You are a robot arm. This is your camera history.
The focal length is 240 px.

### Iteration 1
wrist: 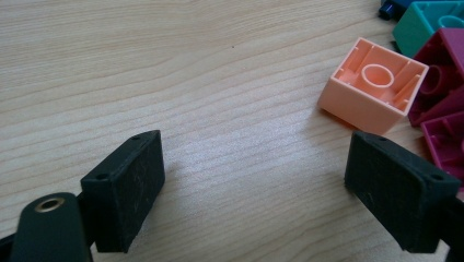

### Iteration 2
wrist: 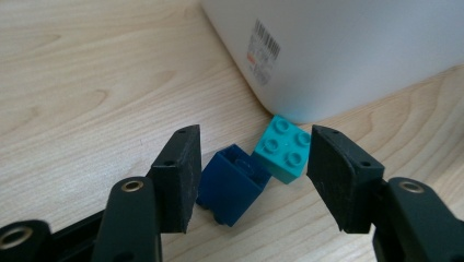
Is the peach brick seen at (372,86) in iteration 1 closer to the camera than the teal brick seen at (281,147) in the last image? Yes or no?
Yes.
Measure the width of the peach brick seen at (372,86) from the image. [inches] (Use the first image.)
1.2
